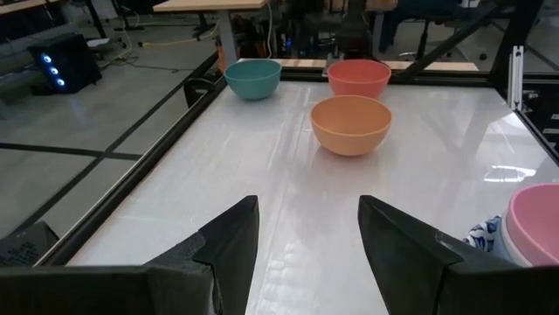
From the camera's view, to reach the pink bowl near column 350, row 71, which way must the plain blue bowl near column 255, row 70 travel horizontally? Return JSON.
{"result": "right"}
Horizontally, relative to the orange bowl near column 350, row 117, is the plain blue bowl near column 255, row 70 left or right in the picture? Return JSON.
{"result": "left"}
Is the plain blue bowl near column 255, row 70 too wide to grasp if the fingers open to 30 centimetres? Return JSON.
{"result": false}
